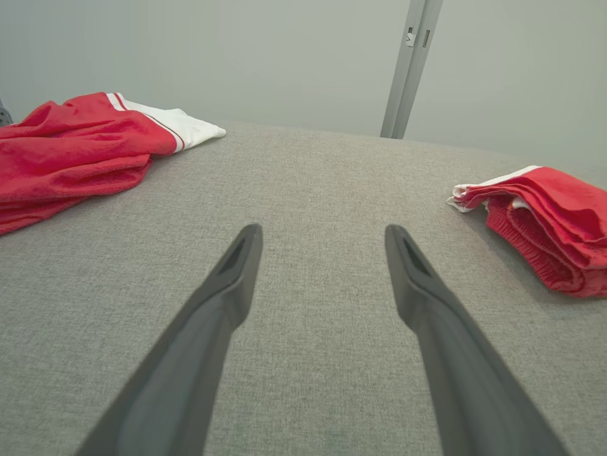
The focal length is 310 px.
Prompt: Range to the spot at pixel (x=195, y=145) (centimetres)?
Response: 38.1 cm

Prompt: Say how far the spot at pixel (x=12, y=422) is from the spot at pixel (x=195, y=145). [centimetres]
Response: 30.1 cm

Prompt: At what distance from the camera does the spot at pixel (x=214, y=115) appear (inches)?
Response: 30.8 in

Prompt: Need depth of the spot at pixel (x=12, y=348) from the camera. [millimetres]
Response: 183 mm

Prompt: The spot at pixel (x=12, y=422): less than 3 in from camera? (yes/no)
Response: no

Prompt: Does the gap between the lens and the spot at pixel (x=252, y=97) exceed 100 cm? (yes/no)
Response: no

